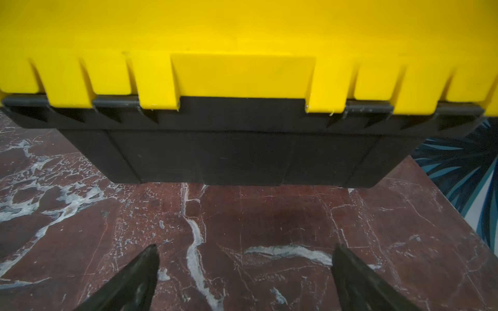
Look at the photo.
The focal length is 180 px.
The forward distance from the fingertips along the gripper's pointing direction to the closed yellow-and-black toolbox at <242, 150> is 0.089 m.
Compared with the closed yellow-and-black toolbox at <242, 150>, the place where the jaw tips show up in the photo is lower.
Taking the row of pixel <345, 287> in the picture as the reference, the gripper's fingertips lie above it.
